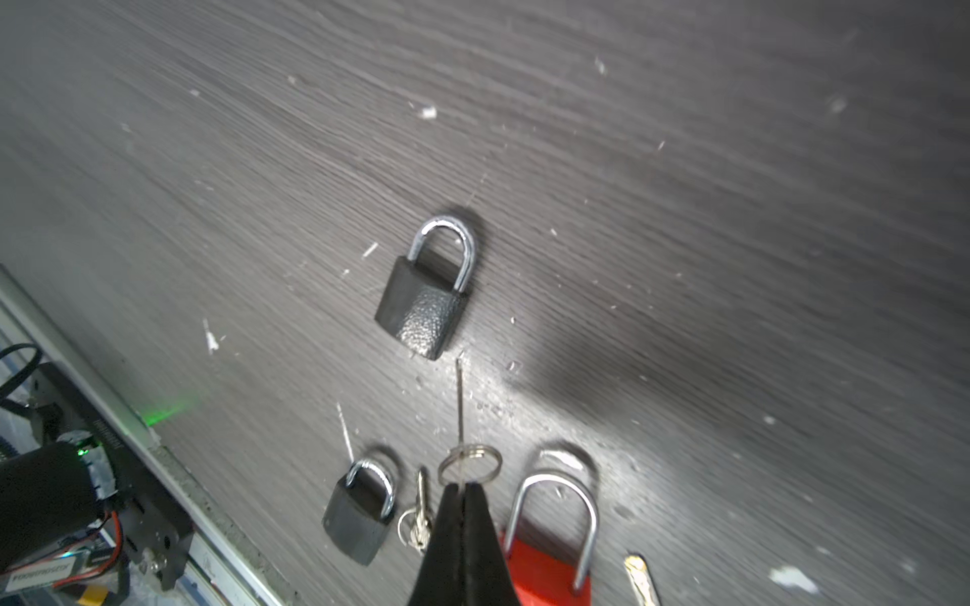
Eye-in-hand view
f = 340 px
**Compute the position of the black padlock relative to the camera in mm. Axis convention: x right, y down, z forward.**
(-14, -4, 130)

**Locate the key in 3D relative to the camera. Output x, y, z in mm, where the axes are x right, y down, z forward.**
(-1, 39, 144)

